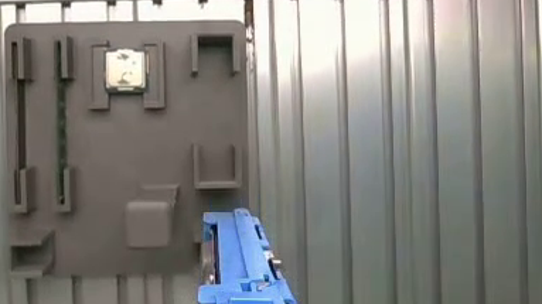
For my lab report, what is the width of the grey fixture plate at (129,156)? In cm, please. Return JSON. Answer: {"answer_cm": 20.5}
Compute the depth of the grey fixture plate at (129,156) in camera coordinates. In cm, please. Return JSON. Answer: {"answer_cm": 48.3}
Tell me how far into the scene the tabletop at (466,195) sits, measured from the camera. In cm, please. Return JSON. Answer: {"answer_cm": 49.8}
